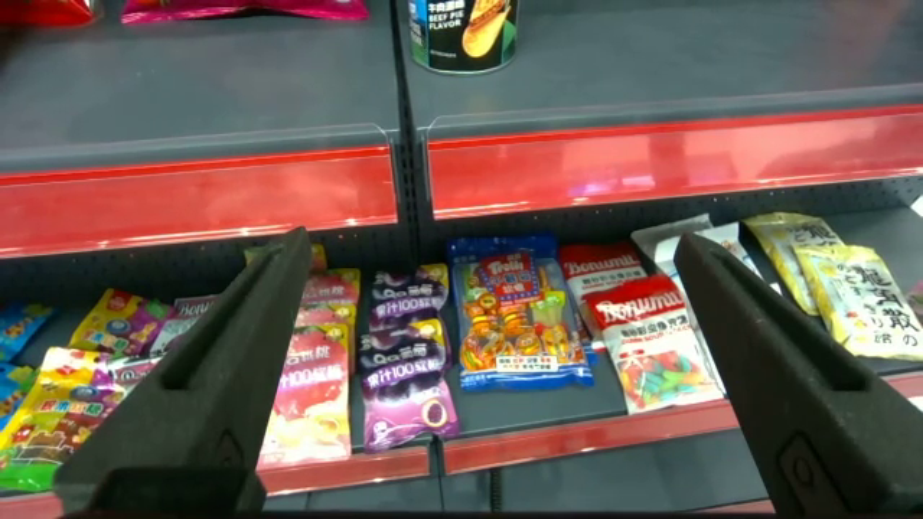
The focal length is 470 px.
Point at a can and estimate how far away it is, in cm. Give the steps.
Location: (463, 29)
Edges: (411, 37), (515, 37)
Size in pixels = 515 - 411 = 104 px
Real size ≈ 6.1 cm
Distance from the camera = focal length · real size / size in pixels = 470 · 6.1 / 104 = 27.6 cm
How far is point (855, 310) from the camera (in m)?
0.66
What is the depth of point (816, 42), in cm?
29.5
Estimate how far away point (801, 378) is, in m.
0.08
